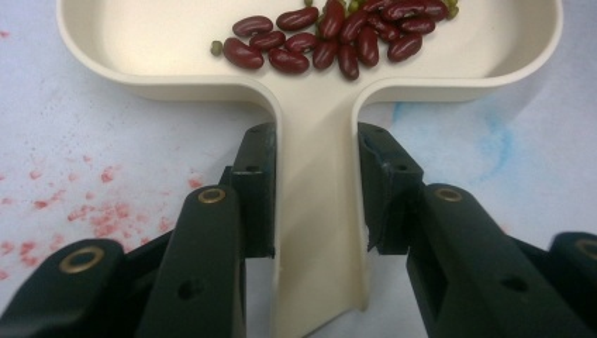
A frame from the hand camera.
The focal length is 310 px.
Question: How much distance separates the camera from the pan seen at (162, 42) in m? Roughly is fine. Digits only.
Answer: 0.11

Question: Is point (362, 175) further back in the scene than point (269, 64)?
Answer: No.

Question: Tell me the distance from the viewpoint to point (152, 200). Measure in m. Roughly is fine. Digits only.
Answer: 0.11

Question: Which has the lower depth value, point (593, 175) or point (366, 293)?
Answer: point (366, 293)

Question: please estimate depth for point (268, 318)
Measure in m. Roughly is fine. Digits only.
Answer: 0.10

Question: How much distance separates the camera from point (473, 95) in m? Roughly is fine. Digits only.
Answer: 0.10

